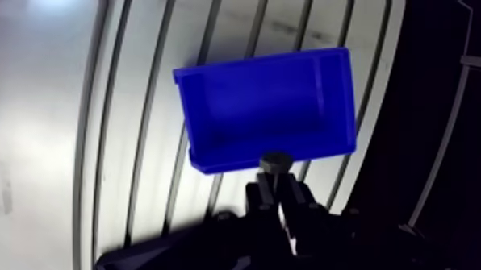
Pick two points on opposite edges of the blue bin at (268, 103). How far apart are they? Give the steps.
True span ≈ 17.0 cm
Opposite edges: (185, 122), (353, 98)
Span in pixels = √((353 - 185)² + (122 - 98)²) = 170 px
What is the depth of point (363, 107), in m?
0.351
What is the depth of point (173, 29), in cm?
32.2
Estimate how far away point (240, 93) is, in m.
0.343
